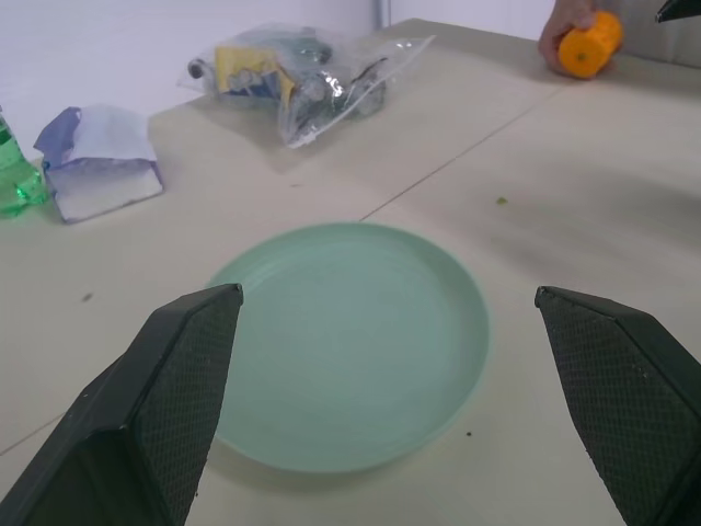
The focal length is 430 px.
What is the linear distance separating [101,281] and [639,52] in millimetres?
716

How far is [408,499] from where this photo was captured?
0.664 feet

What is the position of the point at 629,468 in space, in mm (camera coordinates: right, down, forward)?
(46, 34, 70)

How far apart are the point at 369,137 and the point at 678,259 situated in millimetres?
308

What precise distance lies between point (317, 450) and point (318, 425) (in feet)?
0.049

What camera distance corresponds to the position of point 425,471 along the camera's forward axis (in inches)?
8.32

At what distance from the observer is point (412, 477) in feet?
0.688

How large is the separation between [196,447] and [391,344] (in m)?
0.199

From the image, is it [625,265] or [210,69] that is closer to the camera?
[625,265]

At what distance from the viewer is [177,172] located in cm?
46.2

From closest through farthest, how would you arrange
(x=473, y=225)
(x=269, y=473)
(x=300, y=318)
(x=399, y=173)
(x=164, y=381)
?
(x=164, y=381) < (x=269, y=473) < (x=300, y=318) < (x=473, y=225) < (x=399, y=173)

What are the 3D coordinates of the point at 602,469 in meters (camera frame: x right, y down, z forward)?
(0.046, 0.037, 0.077)

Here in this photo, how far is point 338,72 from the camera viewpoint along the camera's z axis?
0.483 meters

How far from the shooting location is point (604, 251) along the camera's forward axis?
0.315 metres

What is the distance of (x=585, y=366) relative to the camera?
8.3 cm

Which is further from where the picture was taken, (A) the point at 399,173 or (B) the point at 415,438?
(A) the point at 399,173

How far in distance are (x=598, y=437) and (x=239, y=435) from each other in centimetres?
18.6

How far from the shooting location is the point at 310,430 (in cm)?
22.6

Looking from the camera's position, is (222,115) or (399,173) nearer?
(399,173)

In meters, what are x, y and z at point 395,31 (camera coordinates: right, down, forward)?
(0.081, -0.410, 0.760)

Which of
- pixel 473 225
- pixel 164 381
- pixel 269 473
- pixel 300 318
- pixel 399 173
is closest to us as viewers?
pixel 164 381

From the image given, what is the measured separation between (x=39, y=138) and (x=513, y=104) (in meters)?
0.506

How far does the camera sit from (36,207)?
0.440 meters
